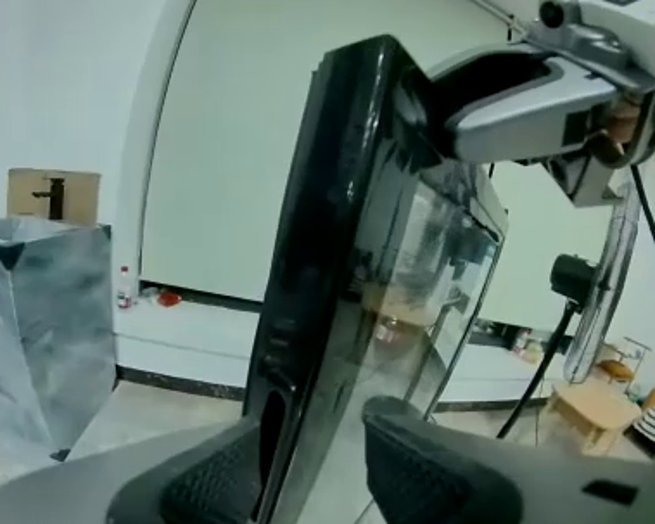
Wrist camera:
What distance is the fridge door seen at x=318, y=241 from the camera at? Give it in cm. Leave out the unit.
9.2
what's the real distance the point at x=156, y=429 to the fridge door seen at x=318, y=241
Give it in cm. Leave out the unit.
132.6
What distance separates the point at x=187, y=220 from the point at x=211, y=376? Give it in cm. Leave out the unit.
77.5
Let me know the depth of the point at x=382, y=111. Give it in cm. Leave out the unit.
8.6
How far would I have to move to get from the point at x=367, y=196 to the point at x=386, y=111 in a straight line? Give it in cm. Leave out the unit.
3.2
